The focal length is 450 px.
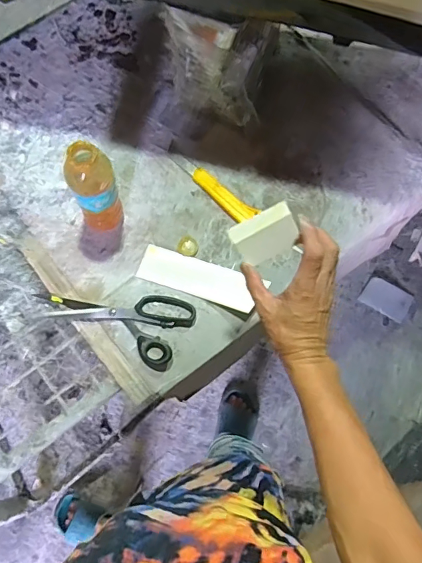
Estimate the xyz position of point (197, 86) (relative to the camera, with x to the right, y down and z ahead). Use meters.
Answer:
(-0.019, -0.264, 0.610)

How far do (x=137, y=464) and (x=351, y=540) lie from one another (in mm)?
1060

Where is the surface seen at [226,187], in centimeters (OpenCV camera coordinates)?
(2.6, -15.4, 73.8)

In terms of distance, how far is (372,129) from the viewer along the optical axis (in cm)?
76.3

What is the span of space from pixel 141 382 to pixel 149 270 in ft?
0.554

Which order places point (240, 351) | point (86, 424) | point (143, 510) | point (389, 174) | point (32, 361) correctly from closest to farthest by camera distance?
point (143, 510) < point (32, 361) < point (389, 174) < point (240, 351) < point (86, 424)

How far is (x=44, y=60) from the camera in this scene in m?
0.767

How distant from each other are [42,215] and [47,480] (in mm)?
939

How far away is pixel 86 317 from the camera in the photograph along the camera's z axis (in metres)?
0.678

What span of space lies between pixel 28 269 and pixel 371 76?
2.179 ft

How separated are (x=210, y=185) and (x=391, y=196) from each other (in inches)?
11.78

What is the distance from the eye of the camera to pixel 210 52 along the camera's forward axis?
579 mm

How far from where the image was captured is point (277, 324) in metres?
0.479

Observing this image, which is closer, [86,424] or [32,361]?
[32,361]

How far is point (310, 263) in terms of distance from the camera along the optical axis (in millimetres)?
458

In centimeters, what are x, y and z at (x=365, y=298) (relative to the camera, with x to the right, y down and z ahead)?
(48.3, 5.2, 142.0)

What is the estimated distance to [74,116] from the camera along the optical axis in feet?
2.461

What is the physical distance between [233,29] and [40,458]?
1248 mm

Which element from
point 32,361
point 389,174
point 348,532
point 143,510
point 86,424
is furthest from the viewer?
point 86,424

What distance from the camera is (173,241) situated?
2.322ft

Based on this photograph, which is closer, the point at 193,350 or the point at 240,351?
the point at 193,350

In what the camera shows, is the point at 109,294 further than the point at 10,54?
No

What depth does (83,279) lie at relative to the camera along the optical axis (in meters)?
0.689
